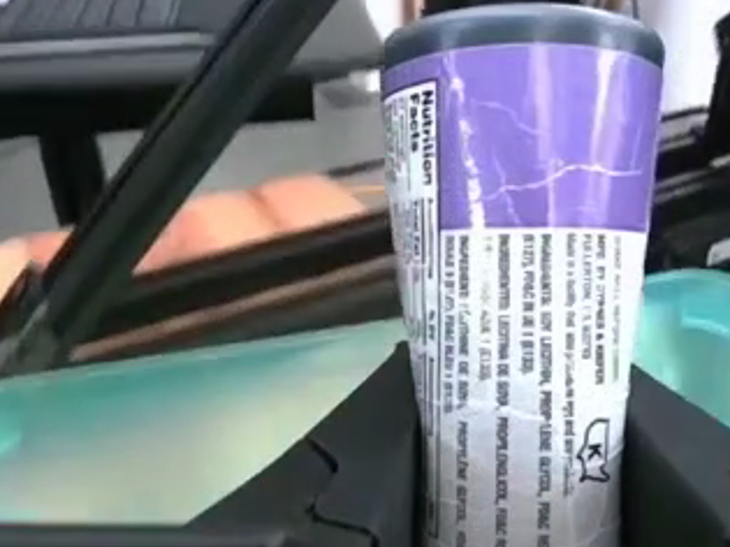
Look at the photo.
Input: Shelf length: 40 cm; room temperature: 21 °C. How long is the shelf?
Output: 40 cm
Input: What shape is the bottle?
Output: It is a cylinder that narrows towards the bottom of the view.
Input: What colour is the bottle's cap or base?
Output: Dark grey
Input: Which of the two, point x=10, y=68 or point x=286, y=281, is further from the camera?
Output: point x=10, y=68
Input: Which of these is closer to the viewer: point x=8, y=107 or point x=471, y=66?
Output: point x=471, y=66
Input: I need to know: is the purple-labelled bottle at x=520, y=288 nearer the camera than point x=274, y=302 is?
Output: yep
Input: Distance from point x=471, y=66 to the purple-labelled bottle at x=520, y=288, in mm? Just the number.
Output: 22
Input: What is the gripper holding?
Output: It is holding a bottle with a printed label.
